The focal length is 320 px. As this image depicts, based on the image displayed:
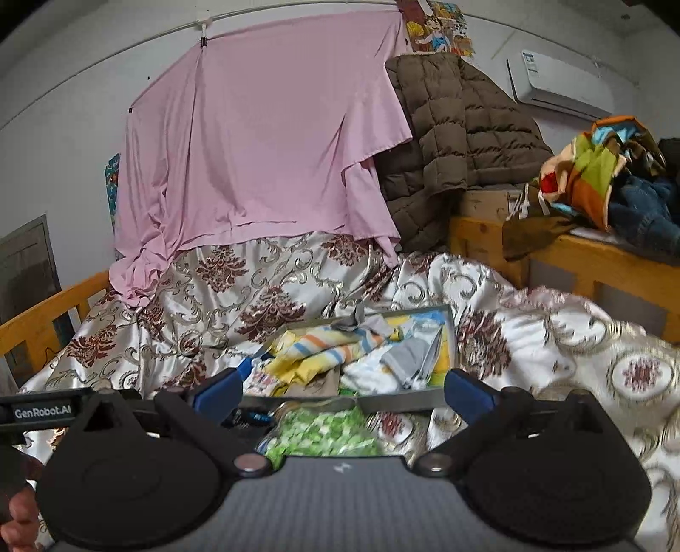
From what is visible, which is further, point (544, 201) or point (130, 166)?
point (130, 166)

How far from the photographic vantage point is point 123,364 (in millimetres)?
496

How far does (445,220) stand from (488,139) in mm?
286

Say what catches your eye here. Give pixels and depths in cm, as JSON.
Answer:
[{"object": "white cloth", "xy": [370, 374], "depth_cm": 43.0}, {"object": "wooden ledge", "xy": [595, 259], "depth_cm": 35.5}]

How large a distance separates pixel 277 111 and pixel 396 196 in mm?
608

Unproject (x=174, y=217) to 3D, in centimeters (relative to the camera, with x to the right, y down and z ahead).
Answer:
(-64.9, -29.9, 105.8)

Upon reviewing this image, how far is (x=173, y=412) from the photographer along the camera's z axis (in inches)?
2.81

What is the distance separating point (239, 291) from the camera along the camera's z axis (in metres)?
0.784

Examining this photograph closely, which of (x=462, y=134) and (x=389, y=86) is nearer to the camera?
(x=462, y=134)

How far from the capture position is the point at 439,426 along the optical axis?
1.089 ft

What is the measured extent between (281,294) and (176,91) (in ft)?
3.493

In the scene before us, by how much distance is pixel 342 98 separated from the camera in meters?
1.069

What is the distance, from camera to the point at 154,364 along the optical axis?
56.7cm

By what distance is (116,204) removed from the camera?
1.085 metres

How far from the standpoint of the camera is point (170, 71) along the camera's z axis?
3.171 ft

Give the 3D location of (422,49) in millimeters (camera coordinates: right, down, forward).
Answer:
(355, -1113, 1073)

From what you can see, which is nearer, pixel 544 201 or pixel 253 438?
pixel 253 438

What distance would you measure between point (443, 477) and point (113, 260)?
1.563 meters
